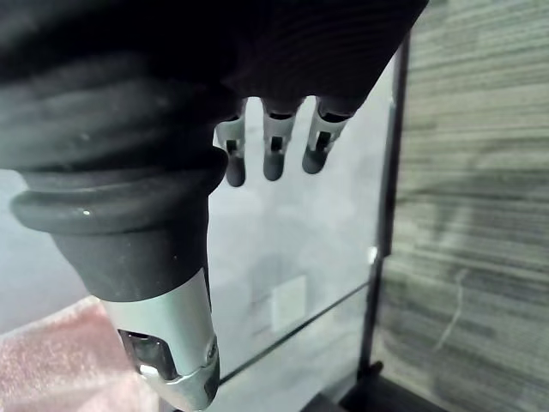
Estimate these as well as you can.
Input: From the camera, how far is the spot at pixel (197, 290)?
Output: 0.071m.
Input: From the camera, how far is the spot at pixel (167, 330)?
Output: 0.068m.
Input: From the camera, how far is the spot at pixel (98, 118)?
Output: 0.039m.
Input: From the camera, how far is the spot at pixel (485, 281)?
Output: 0.595m.
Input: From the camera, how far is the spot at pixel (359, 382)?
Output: 0.635m.
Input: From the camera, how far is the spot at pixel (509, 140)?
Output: 0.514m.
